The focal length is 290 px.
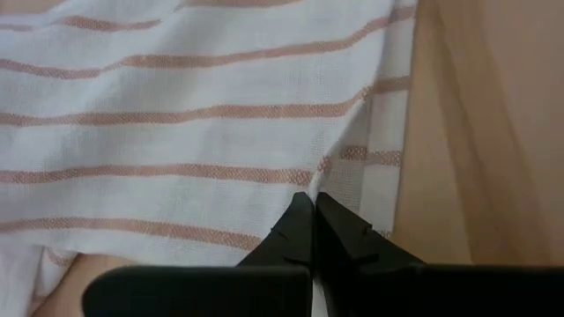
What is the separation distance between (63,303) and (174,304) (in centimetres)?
18.8

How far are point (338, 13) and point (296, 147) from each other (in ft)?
0.230

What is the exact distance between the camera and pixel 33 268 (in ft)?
0.535

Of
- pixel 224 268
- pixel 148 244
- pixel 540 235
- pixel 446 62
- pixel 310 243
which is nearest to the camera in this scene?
pixel 224 268

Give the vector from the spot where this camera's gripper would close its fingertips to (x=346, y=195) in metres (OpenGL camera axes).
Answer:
(0.016, 0.005, -0.010)

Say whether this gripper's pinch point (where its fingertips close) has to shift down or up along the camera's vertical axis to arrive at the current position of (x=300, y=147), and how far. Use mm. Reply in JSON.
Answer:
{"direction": "up", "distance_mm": 26}

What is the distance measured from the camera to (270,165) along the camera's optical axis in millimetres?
136

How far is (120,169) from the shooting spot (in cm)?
16.3

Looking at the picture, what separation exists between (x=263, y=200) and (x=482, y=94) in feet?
0.332

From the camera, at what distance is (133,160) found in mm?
162

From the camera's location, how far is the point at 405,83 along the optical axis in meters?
0.122

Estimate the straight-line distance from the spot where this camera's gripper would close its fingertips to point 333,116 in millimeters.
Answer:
46

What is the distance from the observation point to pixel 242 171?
0.459 ft

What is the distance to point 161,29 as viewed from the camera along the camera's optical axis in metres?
0.168

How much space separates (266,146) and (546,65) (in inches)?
4.55

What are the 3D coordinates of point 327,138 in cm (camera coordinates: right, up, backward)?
(1.9, 1.0, -12.8)

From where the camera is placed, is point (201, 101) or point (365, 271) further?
point (201, 101)

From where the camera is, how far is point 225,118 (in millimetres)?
148

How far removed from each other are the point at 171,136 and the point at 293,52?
81 millimetres

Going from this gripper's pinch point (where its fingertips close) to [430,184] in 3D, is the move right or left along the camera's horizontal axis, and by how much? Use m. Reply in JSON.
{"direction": "right", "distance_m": 0.047}

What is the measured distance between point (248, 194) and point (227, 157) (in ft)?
0.074

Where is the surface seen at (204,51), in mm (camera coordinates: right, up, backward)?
(-46, 63, -163)

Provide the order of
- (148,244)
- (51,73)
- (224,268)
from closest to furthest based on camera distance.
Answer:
(224,268), (148,244), (51,73)

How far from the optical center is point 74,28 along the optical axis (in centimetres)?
19.2

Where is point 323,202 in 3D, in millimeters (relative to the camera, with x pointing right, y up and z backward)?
(13, -13, -95)

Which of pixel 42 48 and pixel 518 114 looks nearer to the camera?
pixel 518 114
